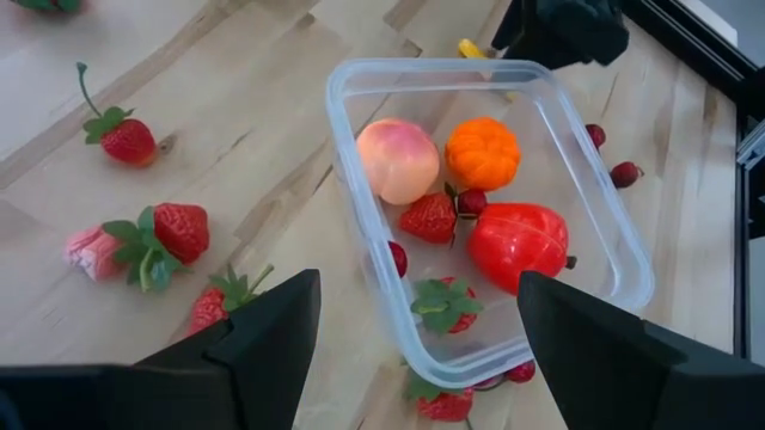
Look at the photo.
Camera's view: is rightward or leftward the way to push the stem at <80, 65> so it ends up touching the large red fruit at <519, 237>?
rightward

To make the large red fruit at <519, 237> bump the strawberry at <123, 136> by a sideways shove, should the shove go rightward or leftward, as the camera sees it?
leftward

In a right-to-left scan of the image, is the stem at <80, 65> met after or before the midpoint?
after

